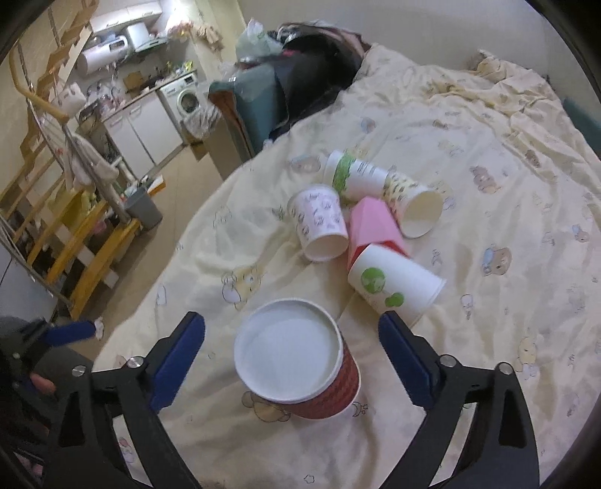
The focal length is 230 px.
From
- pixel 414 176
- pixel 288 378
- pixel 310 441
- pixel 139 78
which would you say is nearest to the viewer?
pixel 288 378

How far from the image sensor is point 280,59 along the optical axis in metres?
0.500

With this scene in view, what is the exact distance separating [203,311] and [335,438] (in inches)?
8.15

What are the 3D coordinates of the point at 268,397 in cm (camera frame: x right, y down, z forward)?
(-1.1, 7.2, 9.6)

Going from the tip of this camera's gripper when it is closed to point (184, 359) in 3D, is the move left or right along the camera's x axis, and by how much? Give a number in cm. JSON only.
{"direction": "left", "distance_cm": 4.7}

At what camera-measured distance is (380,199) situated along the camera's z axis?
285 millimetres

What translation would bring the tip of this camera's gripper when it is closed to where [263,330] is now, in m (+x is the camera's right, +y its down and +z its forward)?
(-0.016, 0.008, -0.007)

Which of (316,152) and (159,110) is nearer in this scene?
(316,152)

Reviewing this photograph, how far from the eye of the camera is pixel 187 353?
0.087 metres

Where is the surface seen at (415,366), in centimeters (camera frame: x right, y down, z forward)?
(4.7, 4.4, 7.0)

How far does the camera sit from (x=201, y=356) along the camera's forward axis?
236mm

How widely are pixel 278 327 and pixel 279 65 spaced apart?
64.5cm

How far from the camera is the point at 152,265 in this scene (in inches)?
44.43

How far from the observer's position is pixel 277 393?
9.9 cm

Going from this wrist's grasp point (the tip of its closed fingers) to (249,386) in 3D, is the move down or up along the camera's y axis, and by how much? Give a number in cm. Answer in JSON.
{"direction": "down", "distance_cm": 3.3}

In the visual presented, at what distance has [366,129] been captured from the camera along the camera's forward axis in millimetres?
422

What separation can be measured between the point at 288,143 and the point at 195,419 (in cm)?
46.2

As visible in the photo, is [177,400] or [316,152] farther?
[316,152]

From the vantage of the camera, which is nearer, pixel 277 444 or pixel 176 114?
pixel 277 444

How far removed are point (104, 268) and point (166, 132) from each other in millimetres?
1767

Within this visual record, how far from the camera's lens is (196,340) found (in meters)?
0.099

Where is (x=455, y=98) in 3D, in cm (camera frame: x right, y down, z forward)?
(62.0, -57.2, 56.4)

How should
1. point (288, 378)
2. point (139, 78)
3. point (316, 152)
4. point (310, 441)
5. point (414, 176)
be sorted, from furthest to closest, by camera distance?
point (139, 78) → point (316, 152) → point (414, 176) → point (310, 441) → point (288, 378)

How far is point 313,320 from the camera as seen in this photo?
0.120m

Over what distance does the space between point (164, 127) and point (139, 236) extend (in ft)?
4.718

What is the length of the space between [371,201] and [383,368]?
0.642 ft

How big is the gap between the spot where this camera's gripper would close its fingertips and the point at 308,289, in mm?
139
